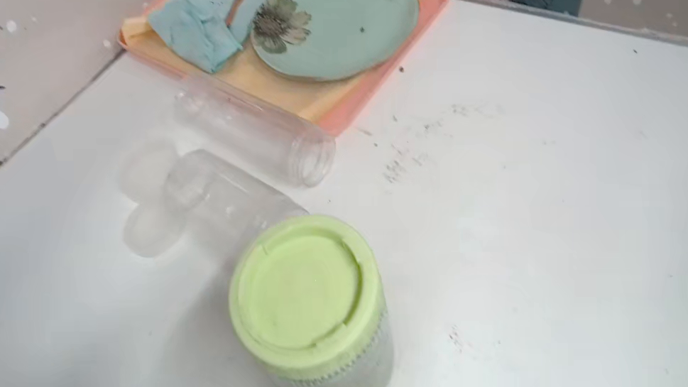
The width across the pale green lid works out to 77 mm.
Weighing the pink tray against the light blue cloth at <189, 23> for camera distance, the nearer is the pink tray.
